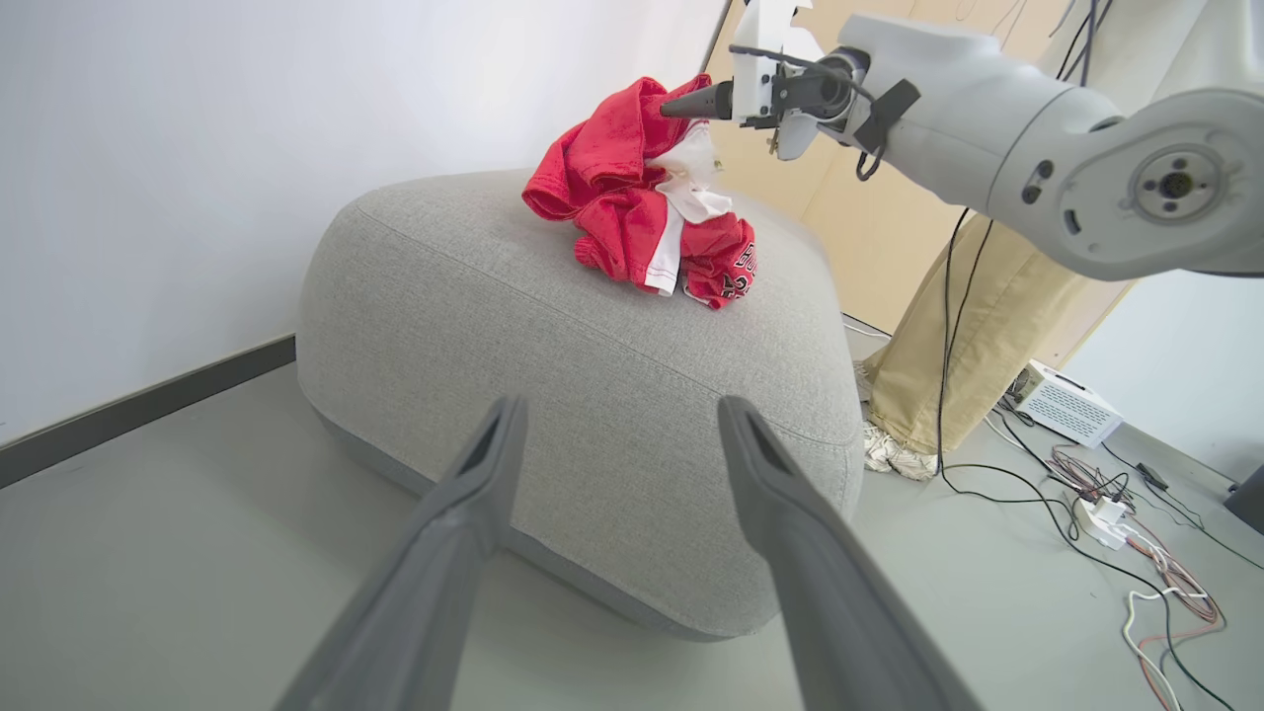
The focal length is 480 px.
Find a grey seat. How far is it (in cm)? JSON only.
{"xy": [458, 314], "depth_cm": 42.1}
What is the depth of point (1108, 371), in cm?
213.0
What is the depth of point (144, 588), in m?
0.43
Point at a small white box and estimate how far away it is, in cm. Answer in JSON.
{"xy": [1064, 406], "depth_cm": 187.3}
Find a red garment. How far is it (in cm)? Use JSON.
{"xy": [590, 186], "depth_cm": 43.0}
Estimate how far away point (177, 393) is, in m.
0.58
